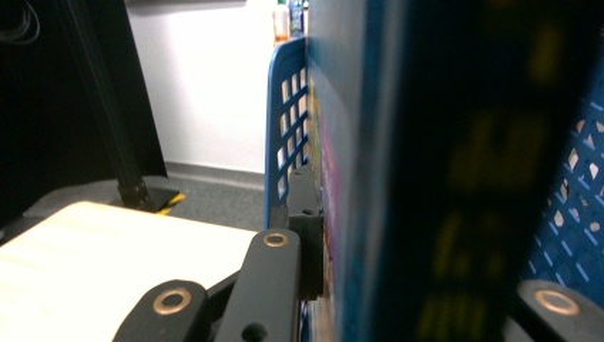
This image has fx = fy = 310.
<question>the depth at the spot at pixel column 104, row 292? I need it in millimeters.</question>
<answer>I'd estimate 368 mm.</answer>
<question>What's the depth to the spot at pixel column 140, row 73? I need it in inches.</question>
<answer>That's 51.5 in.</answer>
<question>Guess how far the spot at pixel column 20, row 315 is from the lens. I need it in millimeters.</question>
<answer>That's 345 mm.</answer>
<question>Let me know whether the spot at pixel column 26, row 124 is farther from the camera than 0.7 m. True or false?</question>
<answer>true</answer>
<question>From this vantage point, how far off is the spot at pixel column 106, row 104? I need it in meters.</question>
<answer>Looks like 1.321 m.</answer>
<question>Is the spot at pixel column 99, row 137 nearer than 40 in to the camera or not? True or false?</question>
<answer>false</answer>
